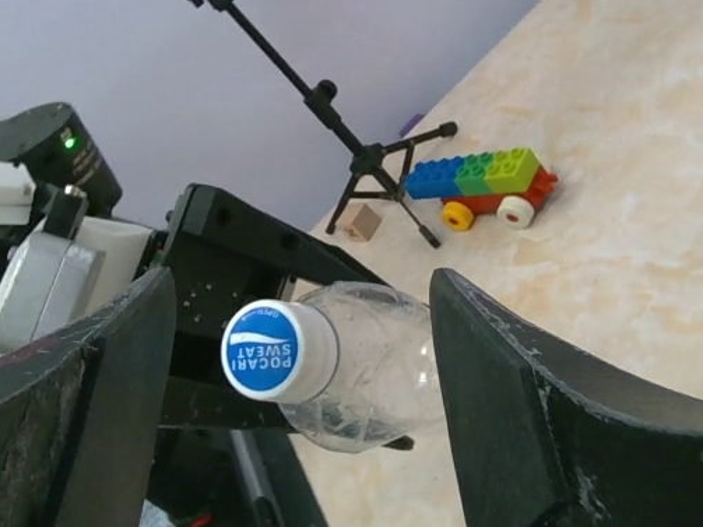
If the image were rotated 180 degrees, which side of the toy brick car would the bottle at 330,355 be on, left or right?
Right

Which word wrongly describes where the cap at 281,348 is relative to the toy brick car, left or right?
Right

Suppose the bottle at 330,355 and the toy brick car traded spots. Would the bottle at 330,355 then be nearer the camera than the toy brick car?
No

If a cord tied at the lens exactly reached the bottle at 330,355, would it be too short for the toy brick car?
Yes

